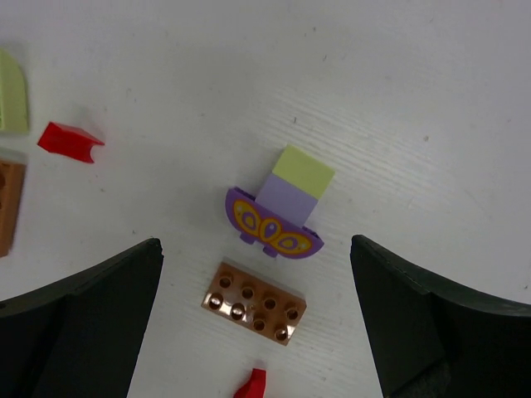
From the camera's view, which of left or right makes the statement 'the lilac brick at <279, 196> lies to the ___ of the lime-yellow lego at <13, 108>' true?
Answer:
right
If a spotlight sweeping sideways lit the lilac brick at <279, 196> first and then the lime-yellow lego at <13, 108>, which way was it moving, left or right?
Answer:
left
